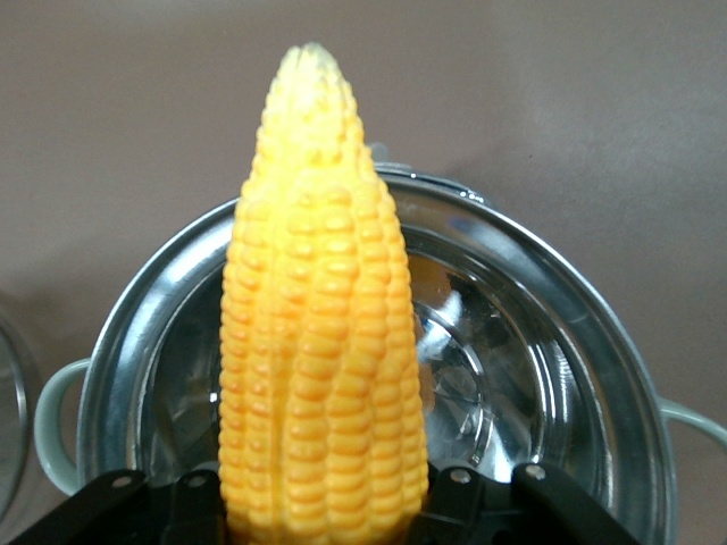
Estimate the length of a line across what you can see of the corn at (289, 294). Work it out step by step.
Physical span ~ 4.1 cm
Edges: (223, 294), (411, 294)
Apparent span = 411 - 223 = 188 px
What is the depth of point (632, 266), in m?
0.268
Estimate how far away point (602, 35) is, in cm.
27.0
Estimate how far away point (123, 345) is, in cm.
17.9
